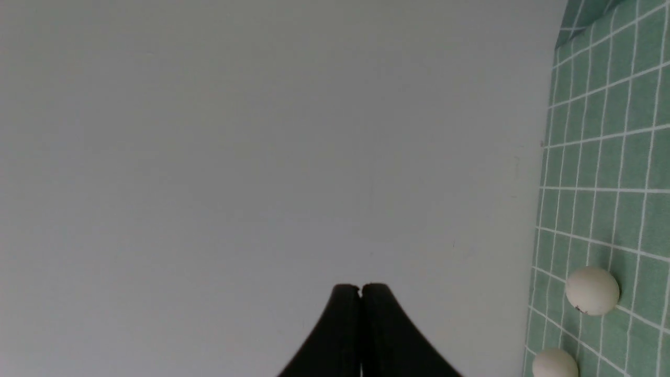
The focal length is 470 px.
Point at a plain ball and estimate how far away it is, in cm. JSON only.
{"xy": [592, 287], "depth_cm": 38.2}
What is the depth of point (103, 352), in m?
0.569
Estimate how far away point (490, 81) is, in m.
0.578
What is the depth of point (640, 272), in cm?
36.3
